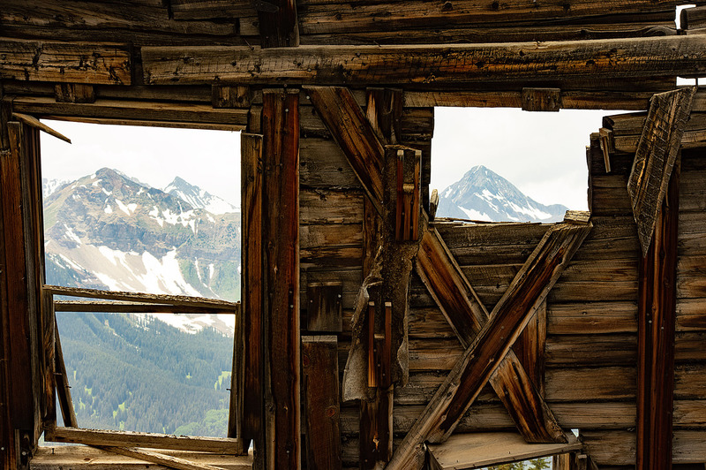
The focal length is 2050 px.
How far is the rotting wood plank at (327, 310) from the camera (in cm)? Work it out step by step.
Endpoints: (325, 282), (325, 333)
Actual size ≈ 20.9 cm
Apparent size = 333 − 282 = 51 px
Distance = focal length × actual size ÷ apparent size = 2050 × 20.9 ÷ 51 = 840.1 cm
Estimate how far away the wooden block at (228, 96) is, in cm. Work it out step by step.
Endpoints: (211, 96), (250, 97)
Actual size ≈ 16.0 cm
Apparent size = √((250 − 211)² + (97 − 96)²) = 39 px
Distance = focal length × actual size ÷ apparent size = 2050 × 16.0 ÷ 39 = 841.0 cm
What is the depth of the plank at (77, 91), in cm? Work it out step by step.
Endpoints: (54, 92), (95, 94)
Actual size ≈ 16.8 cm
Apparent size = √((95 − 54)² + (94 − 92)²) = 41 px
Distance = focal length × actual size ÷ apparent size = 2050 × 16.8 ÷ 41 = 840.0 cm
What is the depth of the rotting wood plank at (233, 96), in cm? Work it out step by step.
Endpoints: (211, 96), (250, 97)
Actual size ≈ 16.0 cm
Apparent size = √((250 − 211)² + (97 − 96)²) = 39 px
Distance = focal length × actual size ÷ apparent size = 2050 × 16.0 ÷ 39 = 841.0 cm
